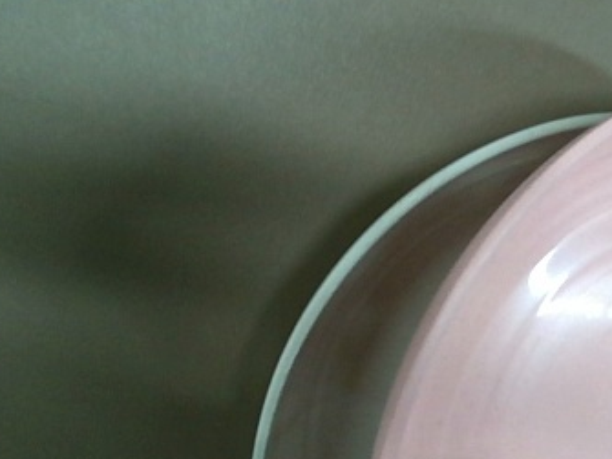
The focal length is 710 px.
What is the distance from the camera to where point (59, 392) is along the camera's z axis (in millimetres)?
185

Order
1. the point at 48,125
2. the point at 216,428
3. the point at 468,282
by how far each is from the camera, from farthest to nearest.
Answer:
the point at 216,428
the point at 48,125
the point at 468,282

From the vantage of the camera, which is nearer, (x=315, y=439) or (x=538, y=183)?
(x=538, y=183)

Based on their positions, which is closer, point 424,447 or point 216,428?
point 424,447

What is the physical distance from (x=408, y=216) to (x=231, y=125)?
5.0cm

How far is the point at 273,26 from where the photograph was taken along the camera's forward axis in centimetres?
17.5

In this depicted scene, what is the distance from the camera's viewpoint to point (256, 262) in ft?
0.615

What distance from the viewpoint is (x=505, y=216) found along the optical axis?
14.8 cm

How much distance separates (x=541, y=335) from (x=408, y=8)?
8.9 centimetres

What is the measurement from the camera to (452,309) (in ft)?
0.478

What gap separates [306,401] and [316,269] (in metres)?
0.035

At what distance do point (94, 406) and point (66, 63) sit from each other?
84 millimetres

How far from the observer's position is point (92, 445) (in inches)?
7.46

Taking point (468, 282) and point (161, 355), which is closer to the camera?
point (468, 282)

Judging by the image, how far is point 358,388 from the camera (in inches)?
7.25

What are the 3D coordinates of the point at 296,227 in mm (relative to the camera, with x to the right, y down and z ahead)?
(-2, 0, 187)

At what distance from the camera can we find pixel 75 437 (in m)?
0.188

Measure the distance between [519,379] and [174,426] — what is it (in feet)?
0.302

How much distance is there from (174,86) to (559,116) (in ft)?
0.341

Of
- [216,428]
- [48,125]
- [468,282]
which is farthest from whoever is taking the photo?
[216,428]

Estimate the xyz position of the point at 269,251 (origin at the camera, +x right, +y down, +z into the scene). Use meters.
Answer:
(-0.009, 0.006, 0.187)

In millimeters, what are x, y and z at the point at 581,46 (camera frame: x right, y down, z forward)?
(77, -51, 192)

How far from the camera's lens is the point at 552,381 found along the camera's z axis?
0.556 ft
